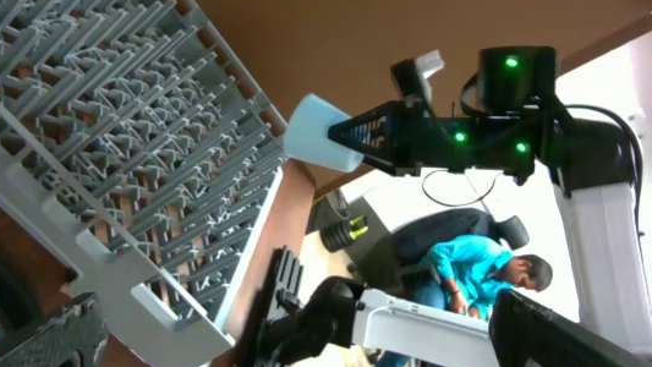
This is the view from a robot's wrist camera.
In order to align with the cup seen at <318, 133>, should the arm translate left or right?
Looks like right.
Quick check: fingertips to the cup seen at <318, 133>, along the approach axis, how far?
34.7 centimeters.
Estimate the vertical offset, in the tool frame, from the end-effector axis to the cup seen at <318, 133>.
It's 8.5 centimeters down in the gripper's frame.
